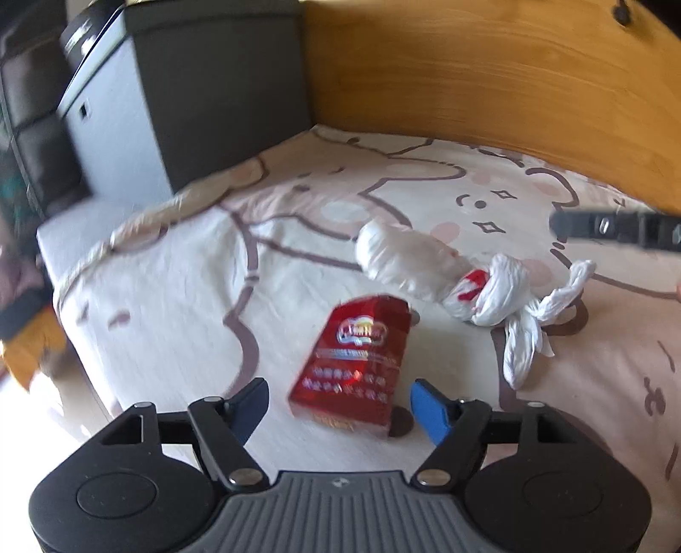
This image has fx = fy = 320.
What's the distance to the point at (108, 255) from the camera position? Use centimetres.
Around 32.7 cm.

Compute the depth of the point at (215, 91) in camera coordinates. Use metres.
Looks like 0.385 m.

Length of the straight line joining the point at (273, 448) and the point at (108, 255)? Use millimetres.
345 mm

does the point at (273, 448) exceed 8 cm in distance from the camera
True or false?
true

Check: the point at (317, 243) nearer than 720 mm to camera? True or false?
true

